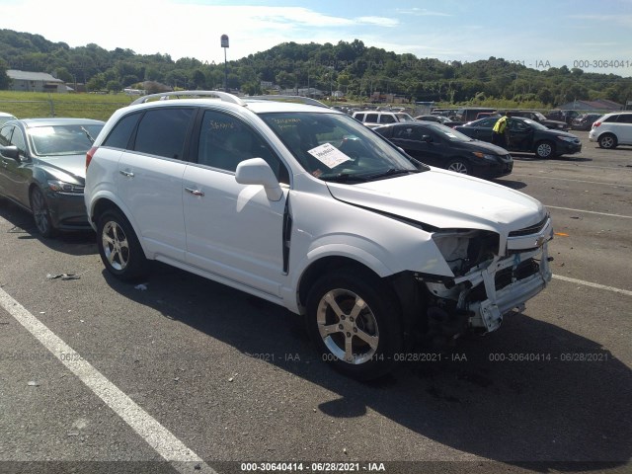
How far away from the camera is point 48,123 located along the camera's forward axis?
8164mm

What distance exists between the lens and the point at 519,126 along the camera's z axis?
1950 centimetres

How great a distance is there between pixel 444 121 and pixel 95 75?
196ft

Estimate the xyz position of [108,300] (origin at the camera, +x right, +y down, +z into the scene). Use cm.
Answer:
(-201, 62, 489)

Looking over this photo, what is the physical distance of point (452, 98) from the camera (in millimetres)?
66688

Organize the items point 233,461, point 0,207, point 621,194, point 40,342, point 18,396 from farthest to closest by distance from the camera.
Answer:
point 621,194 → point 0,207 → point 40,342 → point 18,396 → point 233,461

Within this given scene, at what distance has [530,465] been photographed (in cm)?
273

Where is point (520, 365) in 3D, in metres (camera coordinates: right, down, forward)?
(1.52, 0.96, 3.76)

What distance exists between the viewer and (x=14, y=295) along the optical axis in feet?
16.4

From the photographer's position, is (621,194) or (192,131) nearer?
(192,131)

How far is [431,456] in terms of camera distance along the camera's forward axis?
2.79 metres

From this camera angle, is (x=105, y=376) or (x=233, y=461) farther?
(x=105, y=376)

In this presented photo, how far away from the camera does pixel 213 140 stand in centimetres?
427

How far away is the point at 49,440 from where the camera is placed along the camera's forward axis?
2877 mm

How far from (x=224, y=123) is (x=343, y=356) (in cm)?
212

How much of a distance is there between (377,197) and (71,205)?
483 cm

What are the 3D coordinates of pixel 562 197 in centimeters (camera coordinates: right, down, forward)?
(520, -82, 1069)

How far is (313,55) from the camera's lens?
69000mm

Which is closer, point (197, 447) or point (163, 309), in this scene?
point (197, 447)

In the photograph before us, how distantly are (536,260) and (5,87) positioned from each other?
90748 millimetres

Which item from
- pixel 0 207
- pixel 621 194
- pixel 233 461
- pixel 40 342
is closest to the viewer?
pixel 233 461

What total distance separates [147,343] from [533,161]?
57.7 ft

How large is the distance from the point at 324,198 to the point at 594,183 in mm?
11757
